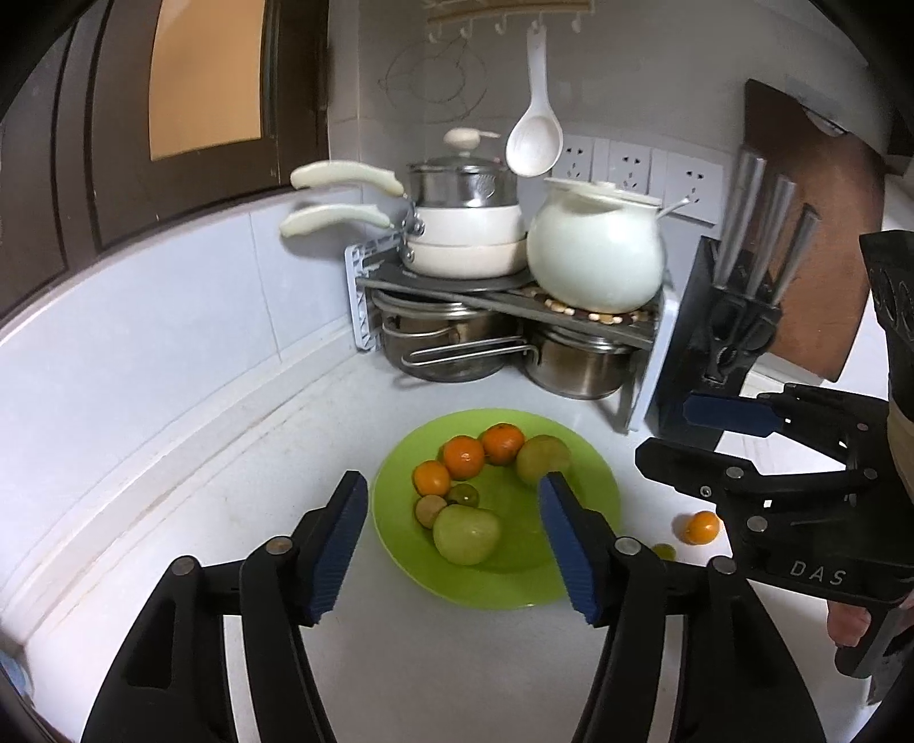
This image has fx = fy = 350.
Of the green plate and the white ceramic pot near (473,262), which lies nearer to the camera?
the green plate
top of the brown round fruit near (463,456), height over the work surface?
4.2 cm
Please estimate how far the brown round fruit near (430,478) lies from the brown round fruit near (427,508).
3.0 cm
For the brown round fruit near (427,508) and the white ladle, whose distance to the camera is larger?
the white ladle
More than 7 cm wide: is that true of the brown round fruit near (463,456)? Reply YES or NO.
NO
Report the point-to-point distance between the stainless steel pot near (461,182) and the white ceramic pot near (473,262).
9.8 cm
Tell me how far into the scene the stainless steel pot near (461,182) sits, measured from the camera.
35.5 cm
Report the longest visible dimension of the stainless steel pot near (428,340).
16.0 cm
